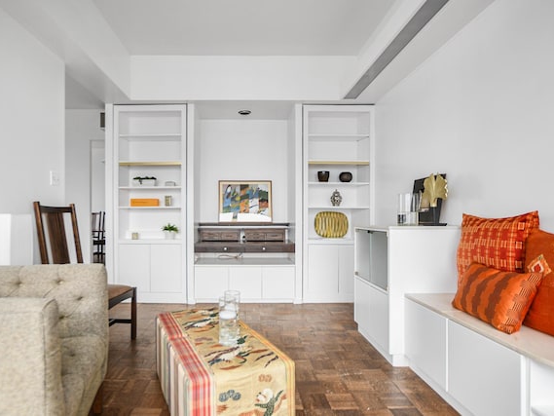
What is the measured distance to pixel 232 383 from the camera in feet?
5.51

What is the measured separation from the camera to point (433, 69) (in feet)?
11.0

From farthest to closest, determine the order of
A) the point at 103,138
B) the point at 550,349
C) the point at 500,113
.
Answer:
the point at 103,138 → the point at 500,113 → the point at 550,349

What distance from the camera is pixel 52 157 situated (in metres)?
3.36

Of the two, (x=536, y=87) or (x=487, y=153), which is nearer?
(x=536, y=87)

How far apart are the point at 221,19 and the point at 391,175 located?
238cm

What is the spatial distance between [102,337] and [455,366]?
190cm

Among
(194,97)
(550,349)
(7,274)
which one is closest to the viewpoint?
(550,349)

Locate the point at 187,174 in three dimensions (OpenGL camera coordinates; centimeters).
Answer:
(-112, 41, -485)

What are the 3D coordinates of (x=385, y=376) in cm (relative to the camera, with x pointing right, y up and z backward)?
(73, -114, -265)

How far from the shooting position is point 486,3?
2.55 m

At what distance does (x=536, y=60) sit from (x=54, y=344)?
8.69 ft

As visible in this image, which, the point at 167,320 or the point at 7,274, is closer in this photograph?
the point at 7,274

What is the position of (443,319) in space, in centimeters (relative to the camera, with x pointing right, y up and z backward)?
(96, -64, -225)

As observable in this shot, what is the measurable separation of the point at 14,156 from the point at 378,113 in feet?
12.5

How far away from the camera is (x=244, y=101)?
464cm

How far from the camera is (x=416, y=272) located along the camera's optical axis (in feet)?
9.20

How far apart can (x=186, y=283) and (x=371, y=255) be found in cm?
251

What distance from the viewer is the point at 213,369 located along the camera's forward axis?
67.5 inches

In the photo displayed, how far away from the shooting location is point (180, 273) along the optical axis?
4835 millimetres

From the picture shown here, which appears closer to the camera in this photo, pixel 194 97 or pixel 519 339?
pixel 519 339

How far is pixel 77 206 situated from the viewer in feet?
20.3

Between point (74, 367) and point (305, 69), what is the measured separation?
13.0 feet
